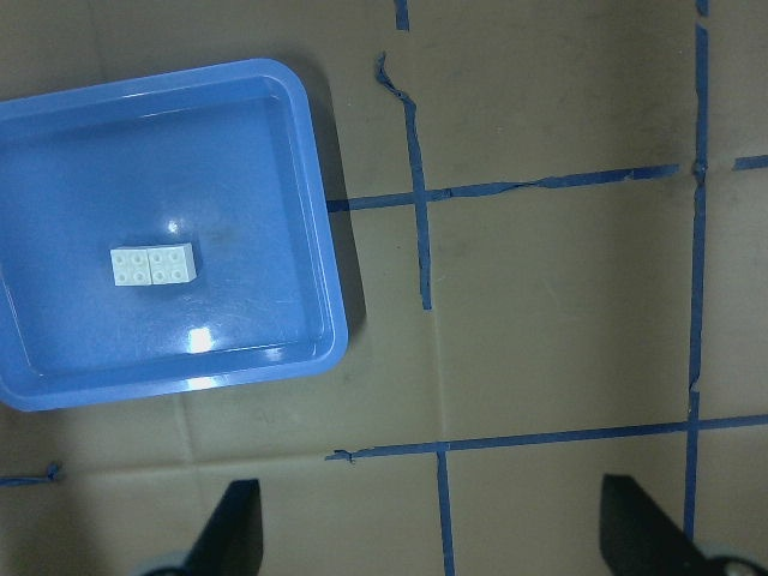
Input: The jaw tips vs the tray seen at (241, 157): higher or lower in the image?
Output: lower
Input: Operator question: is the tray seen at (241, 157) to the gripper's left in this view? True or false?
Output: true
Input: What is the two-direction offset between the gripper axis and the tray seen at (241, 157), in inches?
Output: 5.4 inches left, then 5.5 inches up
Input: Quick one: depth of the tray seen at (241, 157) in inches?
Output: about 18.7 inches
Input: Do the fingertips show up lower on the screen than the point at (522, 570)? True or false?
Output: false
